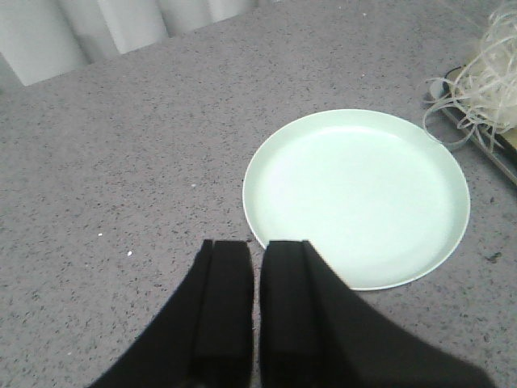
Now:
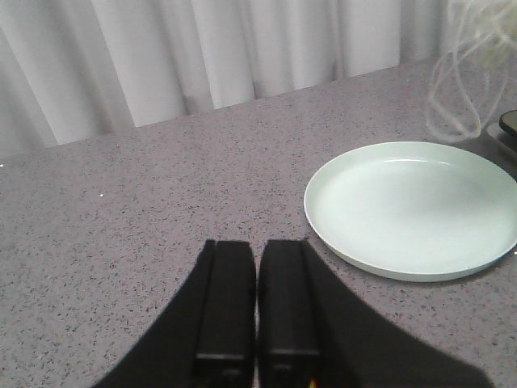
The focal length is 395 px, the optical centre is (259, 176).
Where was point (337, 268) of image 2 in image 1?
hidden
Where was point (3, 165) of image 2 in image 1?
out of view
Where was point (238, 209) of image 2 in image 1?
[170, 207]
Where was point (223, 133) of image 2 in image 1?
[136, 93]
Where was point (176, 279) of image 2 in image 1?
[112, 310]
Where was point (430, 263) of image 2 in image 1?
[376, 264]
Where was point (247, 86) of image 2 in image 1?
[156, 21]
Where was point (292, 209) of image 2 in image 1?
[230, 202]
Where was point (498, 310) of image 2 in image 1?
[440, 314]
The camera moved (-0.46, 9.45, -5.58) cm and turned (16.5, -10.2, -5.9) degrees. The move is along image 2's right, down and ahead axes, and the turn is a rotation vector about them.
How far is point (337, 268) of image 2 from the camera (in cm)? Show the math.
Same point in image 1: hidden, so can't triangulate
Estimated depth ≈ 32.5 cm
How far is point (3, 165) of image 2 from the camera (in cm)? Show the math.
Same point in image 1: out of view, so can't triangulate
Estimated depth ≈ 60.2 cm
